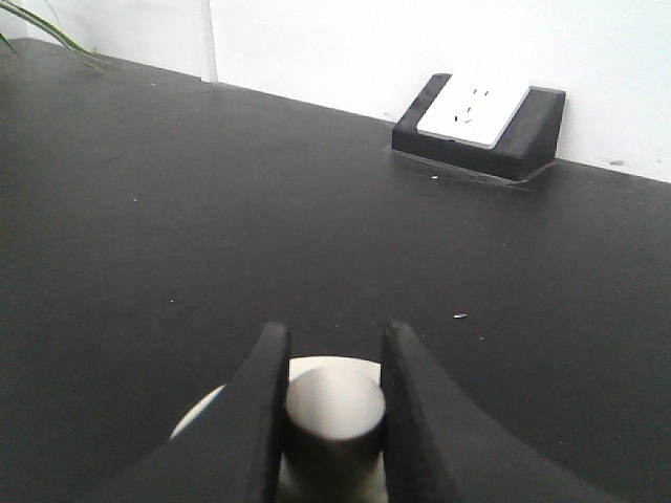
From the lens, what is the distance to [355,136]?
60.1 cm

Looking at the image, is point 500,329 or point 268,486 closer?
point 268,486

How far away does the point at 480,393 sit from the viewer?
0.247 m

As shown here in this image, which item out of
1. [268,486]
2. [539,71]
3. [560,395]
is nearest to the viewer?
[268,486]

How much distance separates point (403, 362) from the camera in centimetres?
9.6

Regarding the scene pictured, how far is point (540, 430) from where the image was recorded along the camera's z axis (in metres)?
0.227

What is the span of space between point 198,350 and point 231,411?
0.206 metres

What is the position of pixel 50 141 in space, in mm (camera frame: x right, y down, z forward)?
(-319, -106, 589)

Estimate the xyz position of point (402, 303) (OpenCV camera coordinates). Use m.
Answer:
(0.043, 0.041, 0.311)

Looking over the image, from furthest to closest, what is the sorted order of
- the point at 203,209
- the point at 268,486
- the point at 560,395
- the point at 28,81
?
the point at 28,81
the point at 203,209
the point at 560,395
the point at 268,486

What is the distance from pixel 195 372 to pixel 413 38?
0.479 meters

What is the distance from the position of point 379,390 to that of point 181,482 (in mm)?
50

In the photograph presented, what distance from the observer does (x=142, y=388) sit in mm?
251

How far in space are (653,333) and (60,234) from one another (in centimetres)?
40.3

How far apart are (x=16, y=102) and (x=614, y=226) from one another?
30.75 inches

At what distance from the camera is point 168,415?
236 mm

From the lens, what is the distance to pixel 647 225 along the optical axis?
1.312 ft

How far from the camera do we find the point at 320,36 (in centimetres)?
68.9

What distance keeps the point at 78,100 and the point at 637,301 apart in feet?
2.470

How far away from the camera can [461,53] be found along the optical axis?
56.5 cm

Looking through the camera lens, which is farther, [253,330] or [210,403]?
[253,330]

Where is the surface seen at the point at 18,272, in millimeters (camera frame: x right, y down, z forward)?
(-209, 25, 346)

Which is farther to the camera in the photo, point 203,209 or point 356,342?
point 203,209
